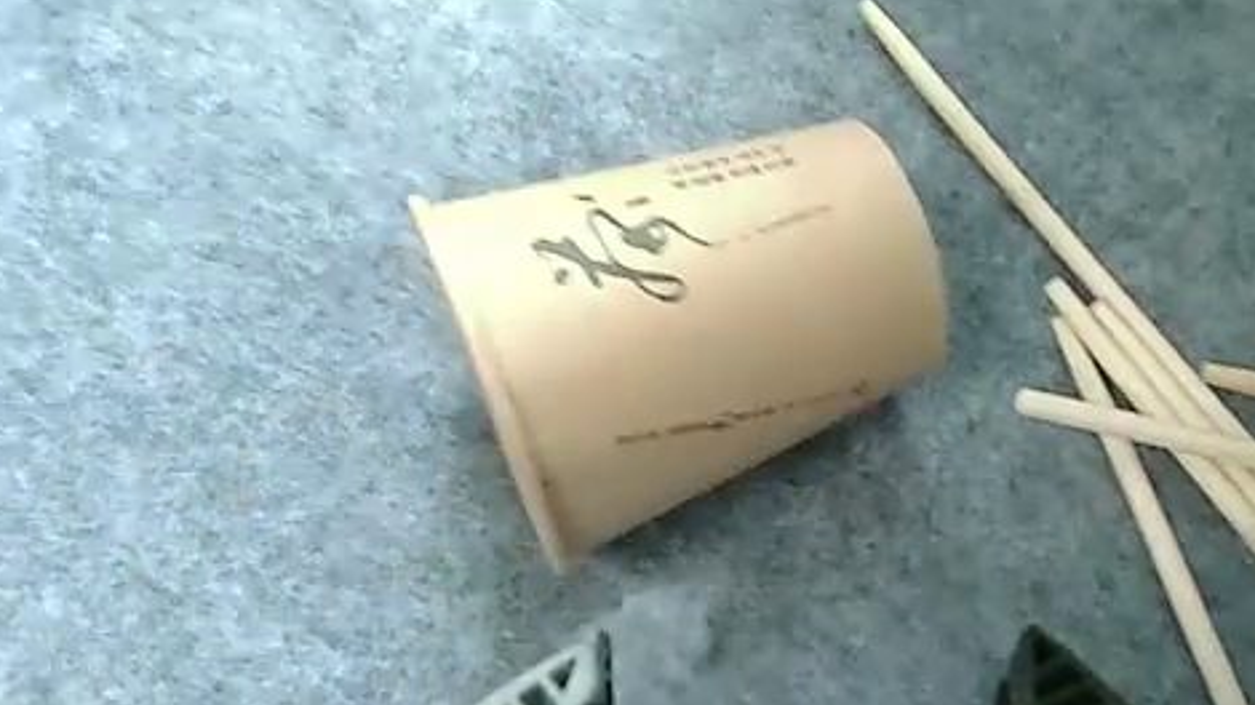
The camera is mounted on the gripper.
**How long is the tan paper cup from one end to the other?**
0.076 metres

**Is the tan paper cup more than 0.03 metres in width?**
yes

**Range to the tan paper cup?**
0.183 metres

